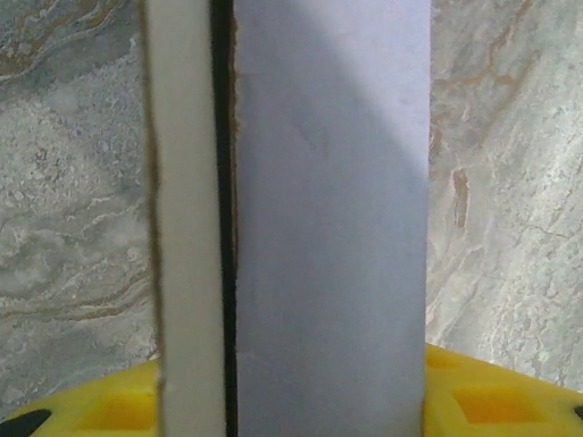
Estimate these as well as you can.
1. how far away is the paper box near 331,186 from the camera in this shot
2.5 in
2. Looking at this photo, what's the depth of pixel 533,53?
7.1 in
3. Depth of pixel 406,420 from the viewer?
2.7 in
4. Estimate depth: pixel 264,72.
2.5 in
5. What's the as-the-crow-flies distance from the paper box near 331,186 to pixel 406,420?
1.5 in
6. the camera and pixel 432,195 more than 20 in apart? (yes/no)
no
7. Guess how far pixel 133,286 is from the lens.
8.0 in
